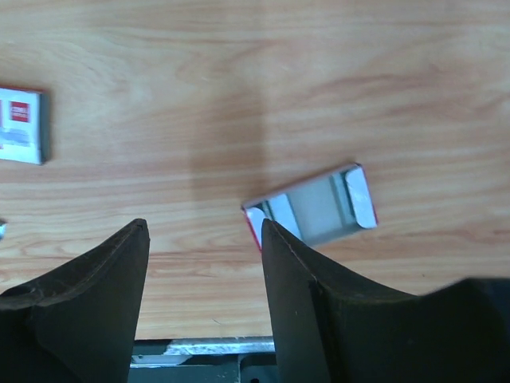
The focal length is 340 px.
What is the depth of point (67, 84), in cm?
18.4
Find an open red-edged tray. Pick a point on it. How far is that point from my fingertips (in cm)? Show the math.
Where the fingertips would meet: pixel (203, 229), depth ≈ 14.9 cm
Open red-edged tray: pixel (316, 205), depth ≈ 19.8 cm
Forward = object depth − fingertip depth = 19.8 − 14.9 = 4.9 cm
Right of the fingertips ≈ 6.5 cm
Down from the fingertips ≈ -0.8 cm
Total distance = √(forward² + right² + down²) = √(4.9² + 6.5² + (-0.8)²) = 8.2 cm
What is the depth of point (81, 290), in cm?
7.7
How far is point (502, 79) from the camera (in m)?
0.175
